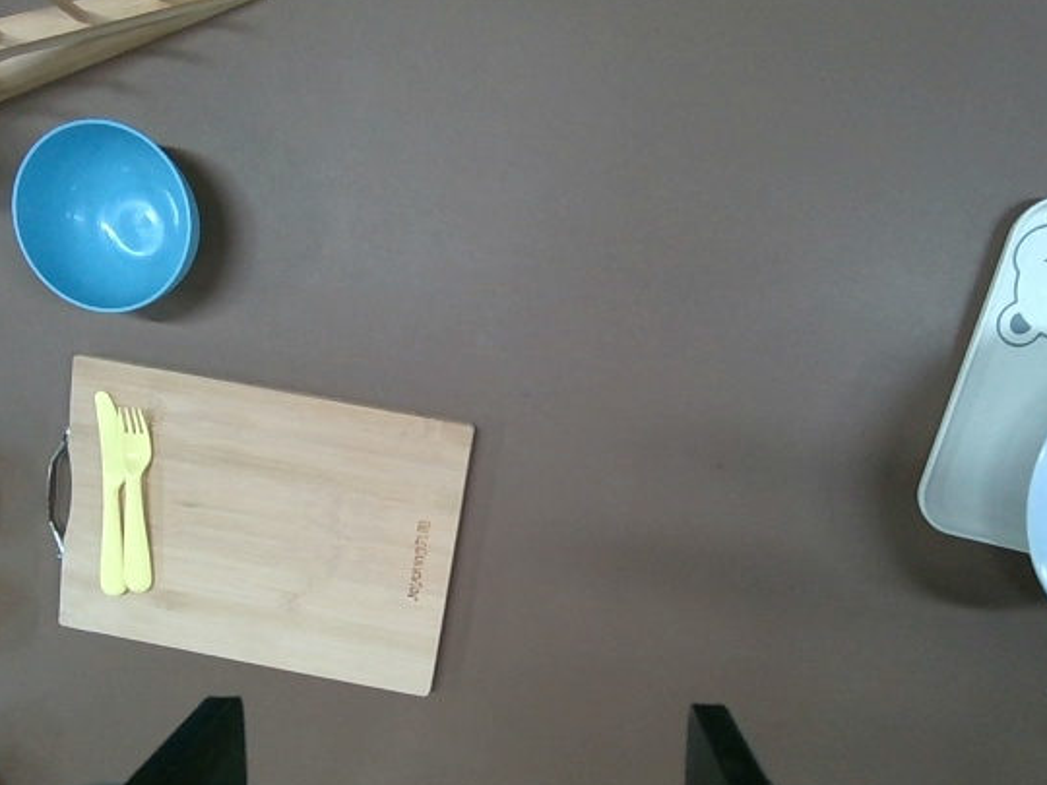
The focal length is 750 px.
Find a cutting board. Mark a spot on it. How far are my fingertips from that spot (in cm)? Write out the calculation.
Where the fingertips would meet: at (466, 745), depth ≈ 16.4 cm
Cutting board: at (303, 512), depth ≈ 62.1 cm
Ahead = object depth - fingertip depth = 62.1 - 16.4 = 45.7 cm
Right of the fingertips ≈ -16.4 cm
Down from the fingertips ≈ -2.0 cm
Distance = √(ahead² + right² + down²) = √(45.7² + (-16.4)² + (-2.0)²) = 48.6 cm
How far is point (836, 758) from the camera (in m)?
0.648
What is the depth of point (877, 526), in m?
0.610
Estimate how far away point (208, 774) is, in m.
0.133
